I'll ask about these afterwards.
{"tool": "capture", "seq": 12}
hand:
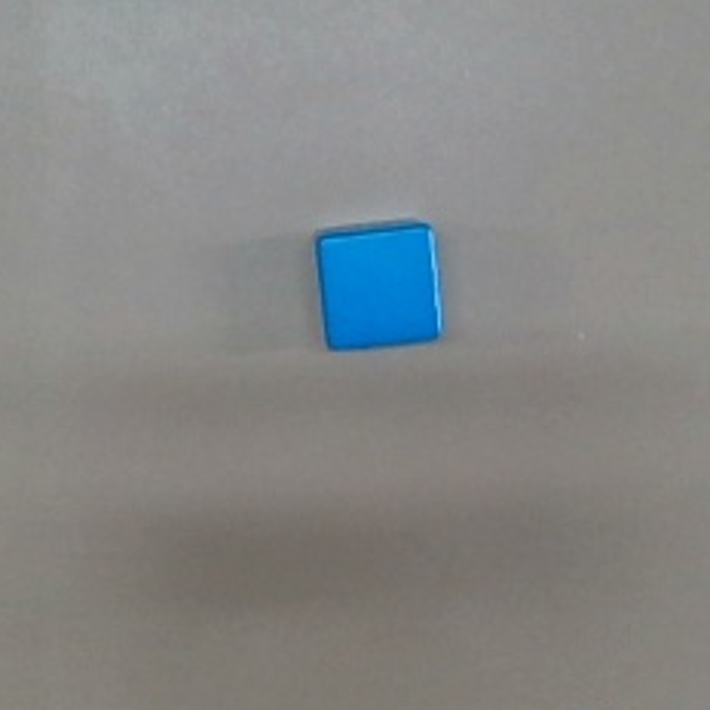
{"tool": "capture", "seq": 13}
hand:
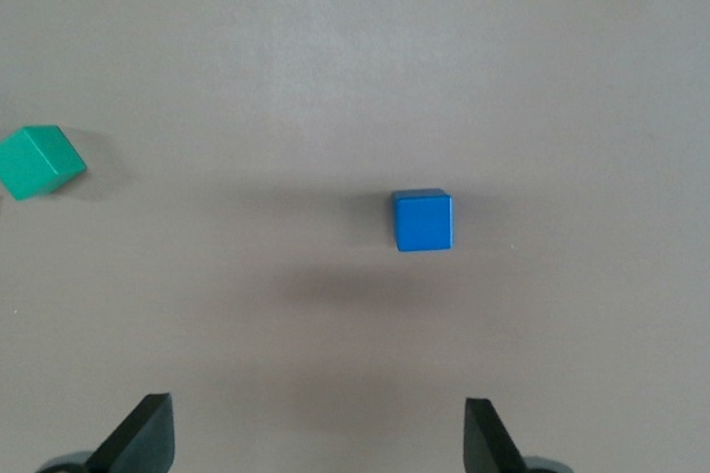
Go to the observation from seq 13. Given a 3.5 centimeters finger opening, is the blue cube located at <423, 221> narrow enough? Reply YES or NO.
NO
